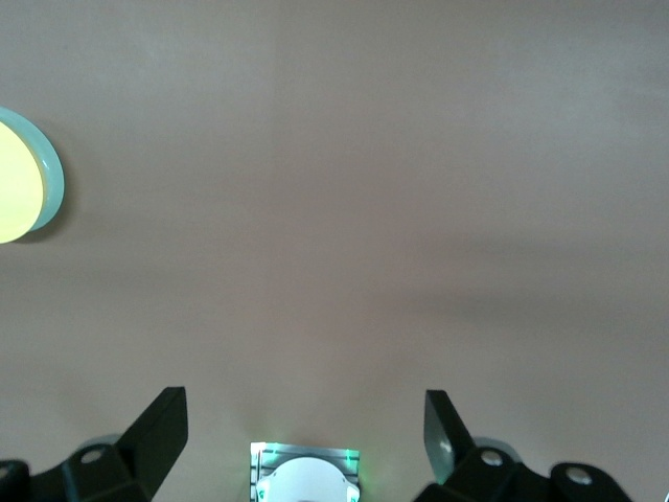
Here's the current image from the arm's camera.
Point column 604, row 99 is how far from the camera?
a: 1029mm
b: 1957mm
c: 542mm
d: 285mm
c
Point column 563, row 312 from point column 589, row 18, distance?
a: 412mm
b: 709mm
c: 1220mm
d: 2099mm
a
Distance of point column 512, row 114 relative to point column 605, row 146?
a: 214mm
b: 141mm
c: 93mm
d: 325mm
b
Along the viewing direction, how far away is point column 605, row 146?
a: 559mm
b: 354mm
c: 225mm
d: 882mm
a
